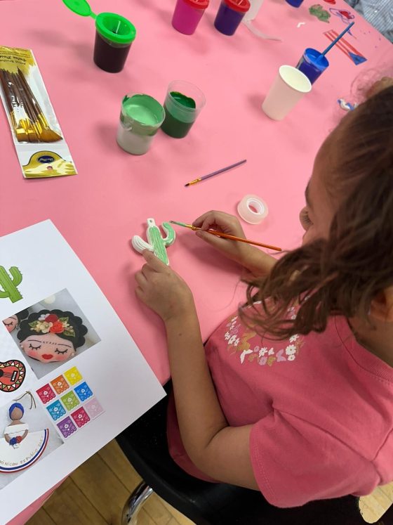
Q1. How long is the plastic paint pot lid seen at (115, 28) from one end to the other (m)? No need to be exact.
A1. 0.07 m

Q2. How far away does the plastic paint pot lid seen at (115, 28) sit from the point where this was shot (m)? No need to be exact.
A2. 0.84 m

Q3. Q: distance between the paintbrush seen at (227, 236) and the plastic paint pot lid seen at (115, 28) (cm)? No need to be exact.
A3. 39 cm

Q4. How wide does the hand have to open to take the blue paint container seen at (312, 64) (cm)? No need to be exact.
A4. 7 cm

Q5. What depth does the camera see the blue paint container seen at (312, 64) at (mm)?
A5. 1028 mm

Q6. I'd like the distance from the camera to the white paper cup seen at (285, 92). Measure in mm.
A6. 930 mm

